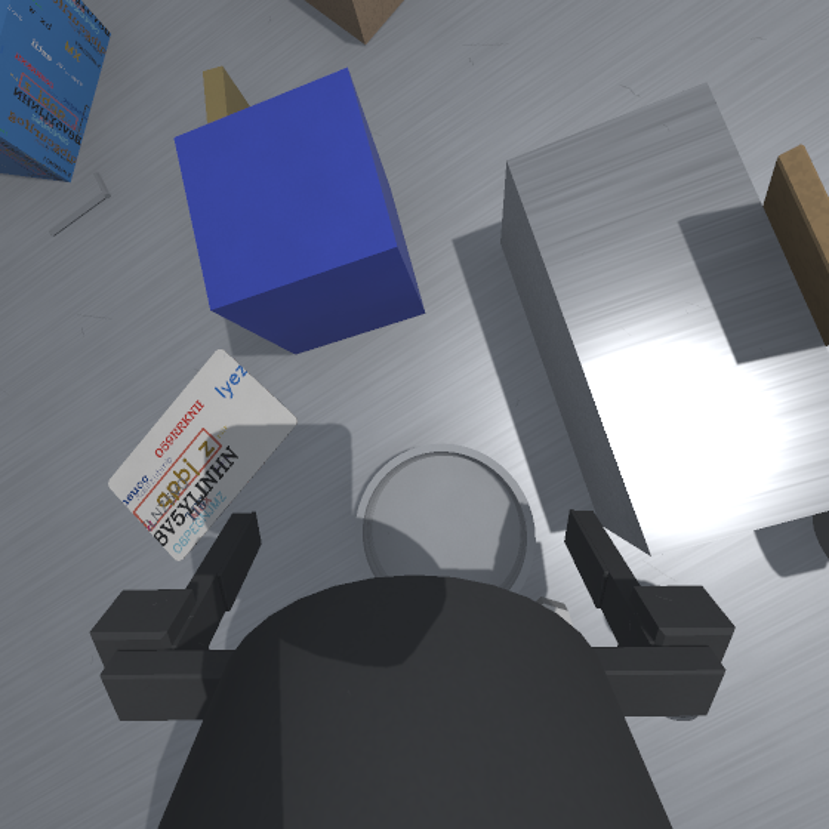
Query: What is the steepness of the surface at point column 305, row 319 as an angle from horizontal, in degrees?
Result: 90
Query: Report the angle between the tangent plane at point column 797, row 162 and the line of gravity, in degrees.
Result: 64
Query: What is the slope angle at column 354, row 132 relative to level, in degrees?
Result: 0
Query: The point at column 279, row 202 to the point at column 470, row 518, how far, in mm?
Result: 133
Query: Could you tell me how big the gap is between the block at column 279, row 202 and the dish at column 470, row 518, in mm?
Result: 56
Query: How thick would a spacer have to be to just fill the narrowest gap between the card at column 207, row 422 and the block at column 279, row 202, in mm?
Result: 21
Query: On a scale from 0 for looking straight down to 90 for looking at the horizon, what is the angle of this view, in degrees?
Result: 11
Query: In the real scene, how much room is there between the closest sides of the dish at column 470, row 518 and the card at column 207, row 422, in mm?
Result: 45
